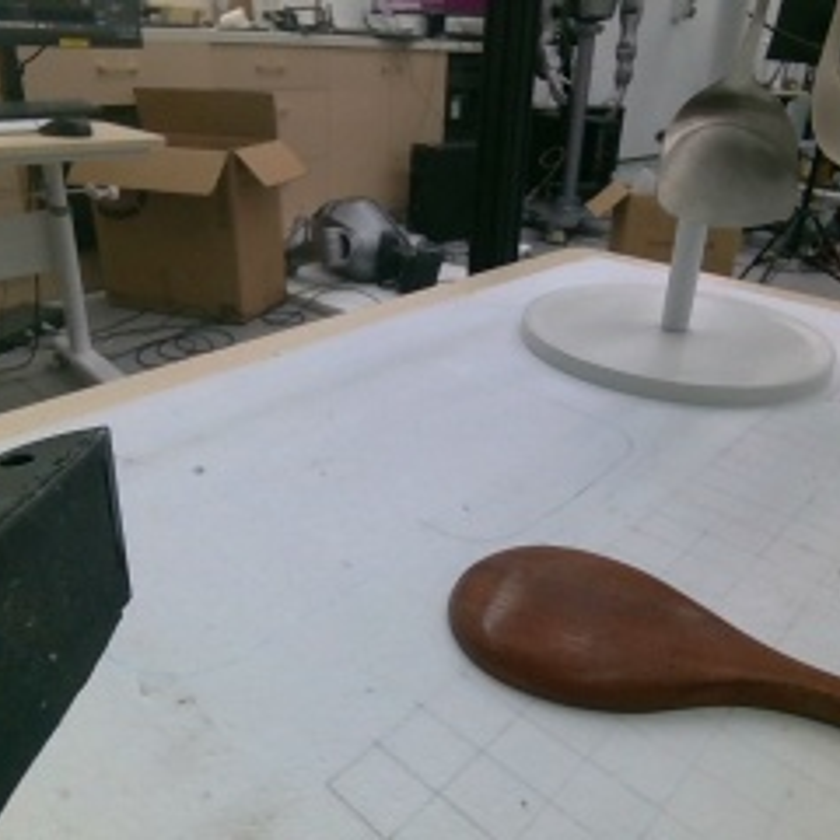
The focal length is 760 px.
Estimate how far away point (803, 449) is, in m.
0.40
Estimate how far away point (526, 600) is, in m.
0.26
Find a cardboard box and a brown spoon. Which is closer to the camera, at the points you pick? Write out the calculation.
Cardboard box: at (190, 239), depth ≈ 227.9 cm
Brown spoon: at (572, 624), depth ≈ 25.1 cm
Comparison: 25.1 < 227.9
Closer to the camera: brown spoon
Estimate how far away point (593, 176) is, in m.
4.07
